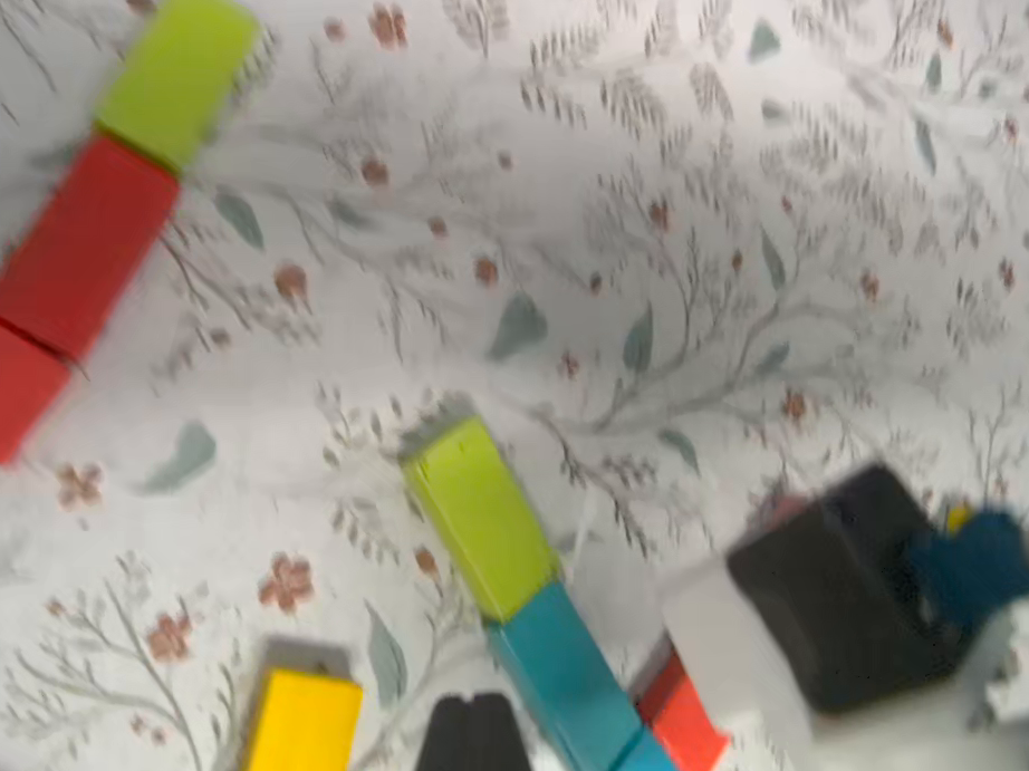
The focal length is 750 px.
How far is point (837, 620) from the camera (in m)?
0.124
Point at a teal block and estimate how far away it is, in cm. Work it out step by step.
Pixel: (580, 705)
Edges: (521, 608), (614, 763)
Size in the image = √((614 - 521)² + (763 - 608)²) = 181 px
True size ≈ 6.0 cm
Depth = focal length × true size / size in the image = 750 × 6.0 / 181 = 24.9 cm
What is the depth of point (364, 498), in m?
0.255
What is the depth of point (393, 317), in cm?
27.4
